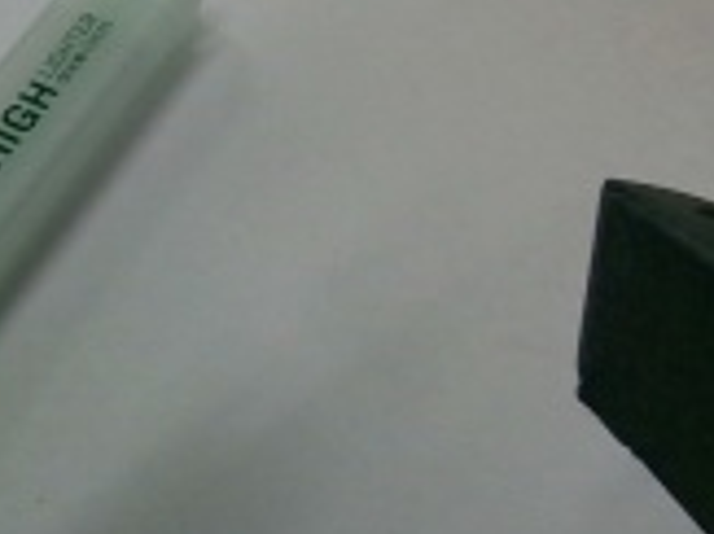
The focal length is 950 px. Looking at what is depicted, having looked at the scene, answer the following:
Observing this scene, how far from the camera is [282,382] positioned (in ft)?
0.514

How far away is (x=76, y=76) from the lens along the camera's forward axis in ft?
0.547

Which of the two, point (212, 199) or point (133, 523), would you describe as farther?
point (212, 199)

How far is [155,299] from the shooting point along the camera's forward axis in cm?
16.0

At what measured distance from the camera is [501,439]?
0.158 meters

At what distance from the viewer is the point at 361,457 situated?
153 millimetres

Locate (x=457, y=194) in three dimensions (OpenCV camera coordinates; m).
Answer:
(0.018, -0.014, 0.180)

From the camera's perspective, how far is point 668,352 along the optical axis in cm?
9.3

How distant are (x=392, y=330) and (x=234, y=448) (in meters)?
0.034

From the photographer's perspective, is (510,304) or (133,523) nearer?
(133,523)

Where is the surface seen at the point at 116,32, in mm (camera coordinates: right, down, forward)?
(-45, -44, 173)

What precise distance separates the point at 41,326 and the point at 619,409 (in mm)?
94

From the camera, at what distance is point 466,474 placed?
15.4cm

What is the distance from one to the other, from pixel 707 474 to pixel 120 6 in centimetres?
13.2

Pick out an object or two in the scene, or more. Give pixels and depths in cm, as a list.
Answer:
- green highlighter (54, 124): 16.2 cm

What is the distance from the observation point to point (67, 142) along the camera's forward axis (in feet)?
0.531

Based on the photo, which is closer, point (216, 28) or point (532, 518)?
point (532, 518)

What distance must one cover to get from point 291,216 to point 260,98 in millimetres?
28
